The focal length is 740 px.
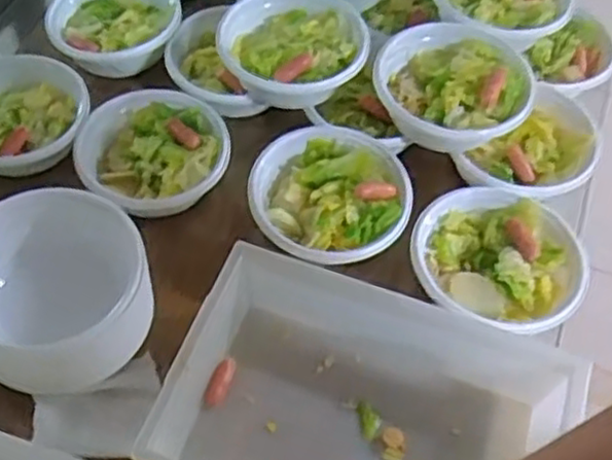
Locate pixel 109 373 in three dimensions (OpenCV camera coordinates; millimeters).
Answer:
(-179, 131, 663)

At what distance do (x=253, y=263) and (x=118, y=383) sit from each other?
0.556 ft

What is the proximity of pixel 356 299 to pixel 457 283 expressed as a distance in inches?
4.77

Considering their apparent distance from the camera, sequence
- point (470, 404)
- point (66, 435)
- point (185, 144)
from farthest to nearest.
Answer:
point (185, 144), point (470, 404), point (66, 435)

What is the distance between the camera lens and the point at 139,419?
0.681 meters

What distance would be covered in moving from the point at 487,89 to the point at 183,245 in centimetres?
36.4

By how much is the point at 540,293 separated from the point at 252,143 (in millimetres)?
390

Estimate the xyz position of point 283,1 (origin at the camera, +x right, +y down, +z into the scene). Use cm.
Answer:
(-2.7, -26.2, 85.2)

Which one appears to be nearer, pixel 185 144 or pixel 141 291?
pixel 141 291

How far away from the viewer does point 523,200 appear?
80.7 cm

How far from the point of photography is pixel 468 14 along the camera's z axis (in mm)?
873

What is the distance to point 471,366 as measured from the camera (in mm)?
711

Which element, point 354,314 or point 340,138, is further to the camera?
point 340,138

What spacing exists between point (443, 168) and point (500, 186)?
0.064 m

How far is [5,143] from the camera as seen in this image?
2.628 feet

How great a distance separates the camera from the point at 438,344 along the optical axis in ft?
2.304

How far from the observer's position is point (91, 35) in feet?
2.983

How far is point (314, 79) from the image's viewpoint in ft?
2.634

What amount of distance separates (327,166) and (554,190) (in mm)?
245

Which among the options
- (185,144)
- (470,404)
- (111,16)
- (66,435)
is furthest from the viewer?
(111,16)

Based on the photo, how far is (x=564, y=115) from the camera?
35.29 inches

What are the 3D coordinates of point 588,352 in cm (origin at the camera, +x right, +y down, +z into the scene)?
(64.6, 28.1, 175.1)
